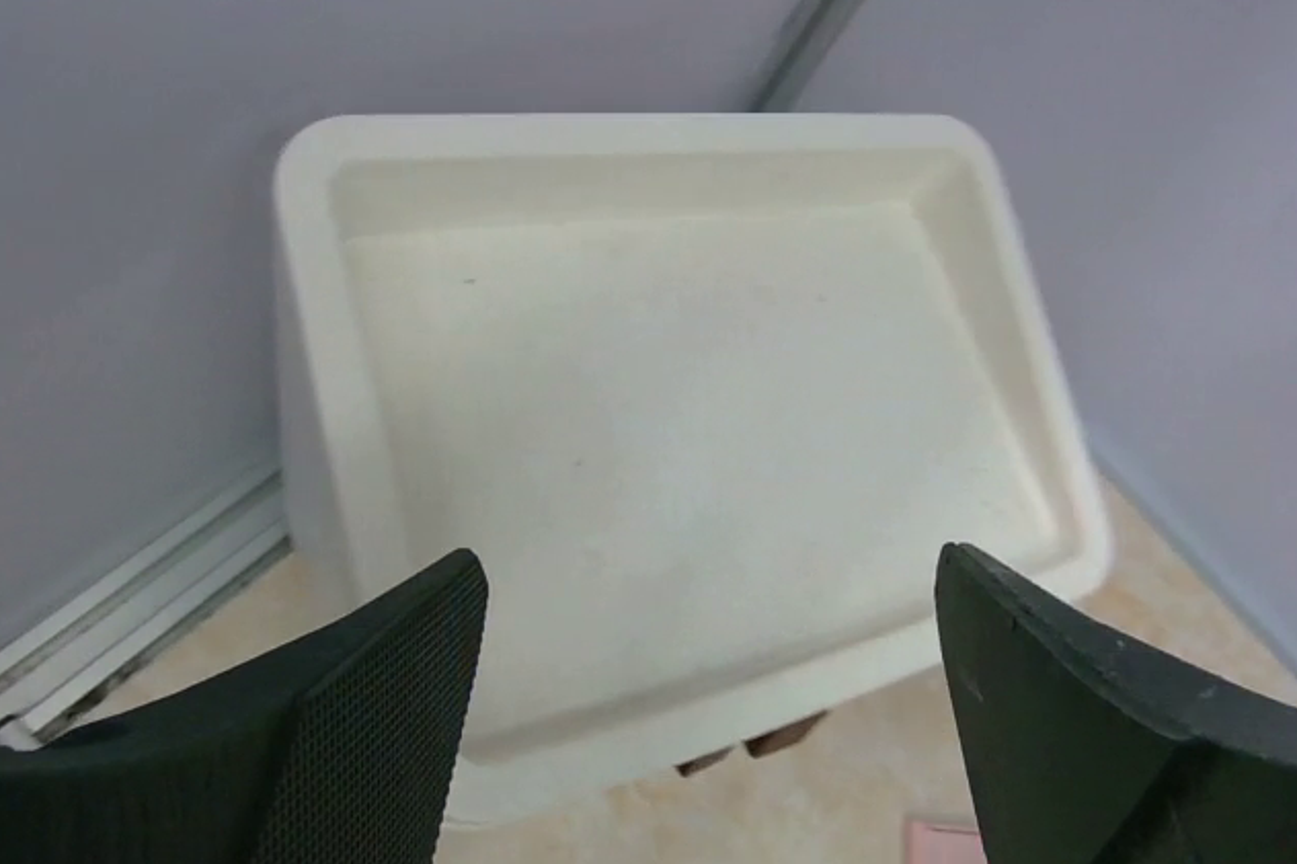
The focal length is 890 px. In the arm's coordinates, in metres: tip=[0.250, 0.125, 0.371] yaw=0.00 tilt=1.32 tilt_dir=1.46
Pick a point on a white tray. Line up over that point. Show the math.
White tray: at (667, 362)
Spot straight below the gripper: (538, 680)
Offset right in the picture ≈ 0.035 m
Offset up in the picture ≈ 0.108 m
Picture right, in the arm's axes = (cos(yaw), sin(yaw)) = (cos(0.00), sin(0.00)) = (1.000, 0.000)
Picture up, in the arm's axes = (-sin(yaw), cos(yaw)) = (0.000, 1.000)
Move = offset right × picture right + offset up × picture up = 0.035 × (1.000, 0.000) + 0.108 × (0.000, 1.000) = (0.035, 0.108) m
Goal = tip + move = (0.250, 0.125) + (0.035, 0.108) = (0.285, 0.233) m
Length of the move = √(0.035² + 0.108²) = 0.114 m
Lined up already (within 0.02 m)? 0.114 ≥ 0.02, so no
